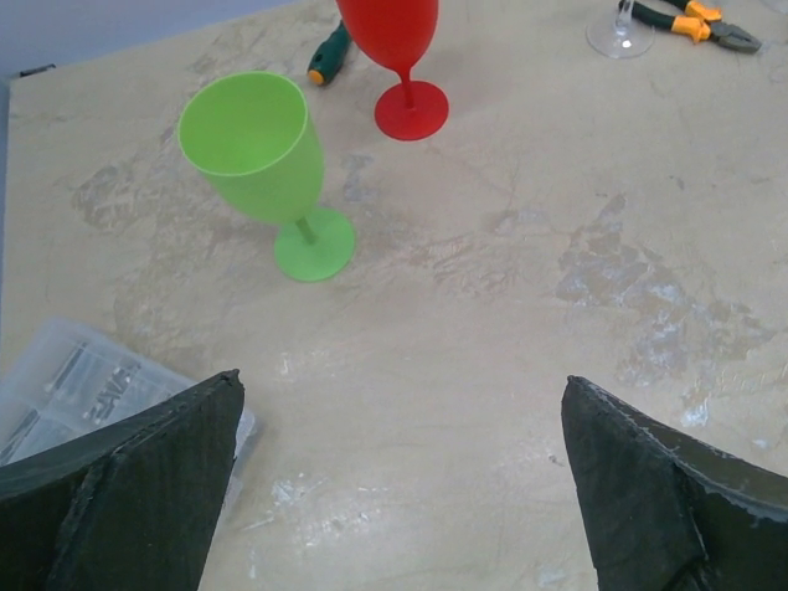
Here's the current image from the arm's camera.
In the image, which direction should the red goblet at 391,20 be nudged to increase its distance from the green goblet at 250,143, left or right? right
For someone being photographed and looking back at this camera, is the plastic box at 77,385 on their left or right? right
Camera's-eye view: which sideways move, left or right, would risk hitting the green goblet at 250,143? left
